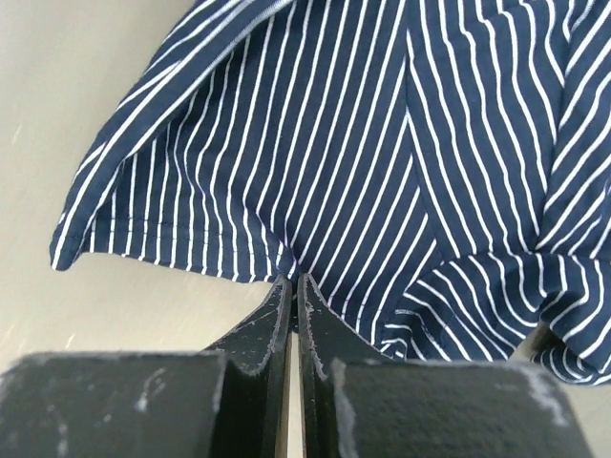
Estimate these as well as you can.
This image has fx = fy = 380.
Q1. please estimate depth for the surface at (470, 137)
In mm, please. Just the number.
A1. 138

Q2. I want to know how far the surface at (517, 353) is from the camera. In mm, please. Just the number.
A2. 156

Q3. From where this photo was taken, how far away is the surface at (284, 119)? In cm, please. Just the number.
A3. 13.9

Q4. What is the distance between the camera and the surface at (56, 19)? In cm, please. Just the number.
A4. 13.9

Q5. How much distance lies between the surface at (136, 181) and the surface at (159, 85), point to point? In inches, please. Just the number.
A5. 1.6

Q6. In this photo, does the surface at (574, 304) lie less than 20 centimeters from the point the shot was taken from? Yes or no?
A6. Yes.

